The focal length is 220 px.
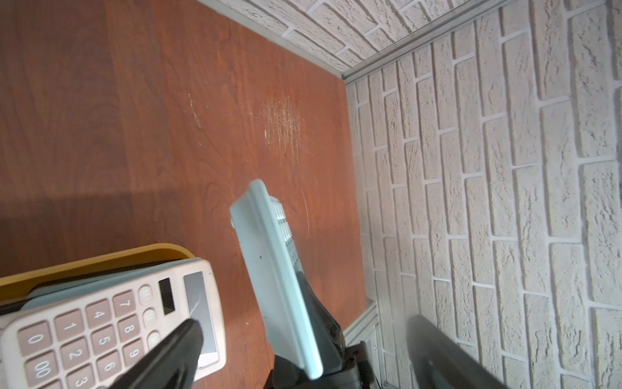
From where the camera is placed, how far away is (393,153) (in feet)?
2.199

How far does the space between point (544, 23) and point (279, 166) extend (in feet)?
1.970

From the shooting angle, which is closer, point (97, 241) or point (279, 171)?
point (97, 241)

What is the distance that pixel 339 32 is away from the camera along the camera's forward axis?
0.552 metres

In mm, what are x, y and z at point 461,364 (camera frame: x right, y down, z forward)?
(47, 46, 65)

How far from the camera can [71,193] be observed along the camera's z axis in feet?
0.845

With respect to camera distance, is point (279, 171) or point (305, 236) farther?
point (305, 236)

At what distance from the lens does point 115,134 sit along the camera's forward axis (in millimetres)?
289

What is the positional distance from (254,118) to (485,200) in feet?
1.866

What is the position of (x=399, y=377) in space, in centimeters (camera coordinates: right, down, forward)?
(31.1, 55.2, 72.5)

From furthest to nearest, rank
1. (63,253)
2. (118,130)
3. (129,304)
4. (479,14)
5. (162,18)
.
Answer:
(479,14)
(162,18)
(118,130)
(63,253)
(129,304)

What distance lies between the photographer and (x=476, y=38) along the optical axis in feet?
1.682

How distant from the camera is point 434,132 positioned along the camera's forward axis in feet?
1.935

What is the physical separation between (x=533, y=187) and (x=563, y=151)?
3.07 inches

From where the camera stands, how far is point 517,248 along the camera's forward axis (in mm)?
494

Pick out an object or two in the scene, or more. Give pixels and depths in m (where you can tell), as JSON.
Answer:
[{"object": "pale blue calculator", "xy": [270, 269]}, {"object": "storage box", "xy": [84, 266], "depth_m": 0.209}]

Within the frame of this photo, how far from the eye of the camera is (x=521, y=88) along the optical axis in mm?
468

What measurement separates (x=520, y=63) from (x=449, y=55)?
14.6 centimetres
